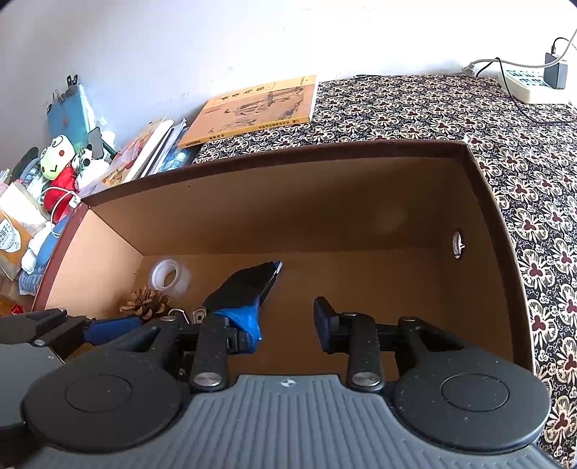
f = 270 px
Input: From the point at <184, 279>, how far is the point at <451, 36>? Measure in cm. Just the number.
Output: 57.9
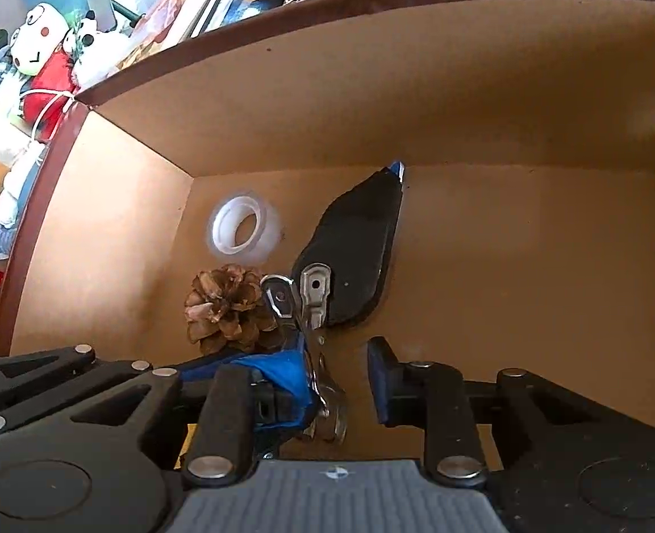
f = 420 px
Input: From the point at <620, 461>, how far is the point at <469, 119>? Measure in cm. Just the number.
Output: 13.8
